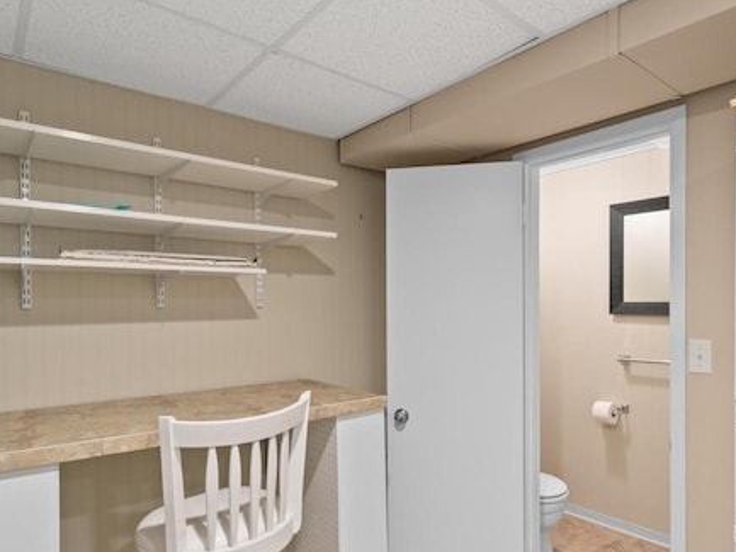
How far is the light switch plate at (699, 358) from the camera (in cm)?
185.6
